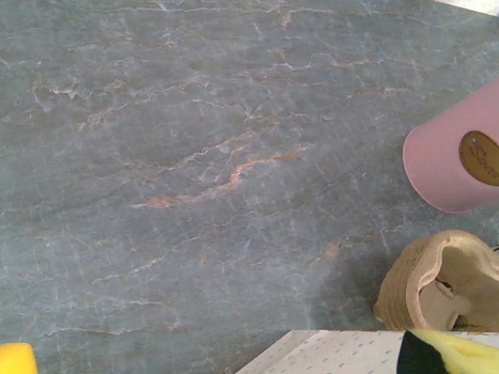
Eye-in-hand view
[request] How far left/right must the TCP travel to sit in line with the brown oval label, in centimeters?
[reply] That's 23.3 cm right.
[request] how far is the brown oval label in front of gripper along the direction its pointing
In centimeters, please.
[reply] That'd be 27.2 cm.
